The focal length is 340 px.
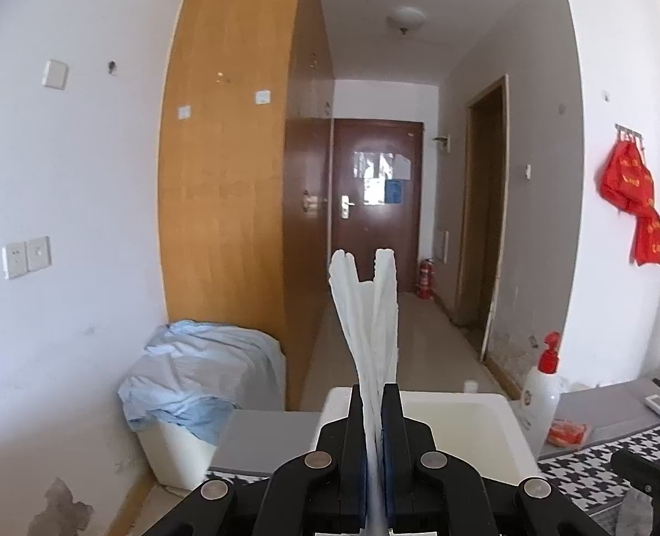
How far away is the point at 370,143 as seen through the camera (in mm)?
3638

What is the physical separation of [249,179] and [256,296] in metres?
0.493

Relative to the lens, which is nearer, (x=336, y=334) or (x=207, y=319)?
(x=207, y=319)

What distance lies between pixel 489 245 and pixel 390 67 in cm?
215.7

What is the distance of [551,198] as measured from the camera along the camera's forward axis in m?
1.371

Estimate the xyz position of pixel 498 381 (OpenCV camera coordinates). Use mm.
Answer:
(1071, 714, 1857)

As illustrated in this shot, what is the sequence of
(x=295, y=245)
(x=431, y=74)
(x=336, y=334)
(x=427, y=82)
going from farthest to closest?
(x=427, y=82), (x=431, y=74), (x=336, y=334), (x=295, y=245)

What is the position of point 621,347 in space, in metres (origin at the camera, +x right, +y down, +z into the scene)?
(1.525, 0.377, 1.231)

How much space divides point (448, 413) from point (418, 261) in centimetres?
369.7

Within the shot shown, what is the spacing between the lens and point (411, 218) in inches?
148.54

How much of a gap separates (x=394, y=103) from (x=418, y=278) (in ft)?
6.915

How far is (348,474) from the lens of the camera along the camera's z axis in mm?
72

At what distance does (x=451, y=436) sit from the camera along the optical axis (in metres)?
0.290

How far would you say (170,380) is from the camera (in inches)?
41.10

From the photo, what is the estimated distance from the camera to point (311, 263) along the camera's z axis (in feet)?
7.498

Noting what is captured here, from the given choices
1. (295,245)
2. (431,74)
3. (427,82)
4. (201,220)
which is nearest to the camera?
(201,220)

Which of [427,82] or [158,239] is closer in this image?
[158,239]

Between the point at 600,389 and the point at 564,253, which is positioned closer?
the point at 600,389

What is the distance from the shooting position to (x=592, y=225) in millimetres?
1135

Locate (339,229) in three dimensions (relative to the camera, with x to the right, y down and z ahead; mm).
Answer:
(102, -448, 3848)

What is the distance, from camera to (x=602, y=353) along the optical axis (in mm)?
1246

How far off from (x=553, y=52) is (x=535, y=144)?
563 millimetres

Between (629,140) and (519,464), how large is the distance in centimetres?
170.2
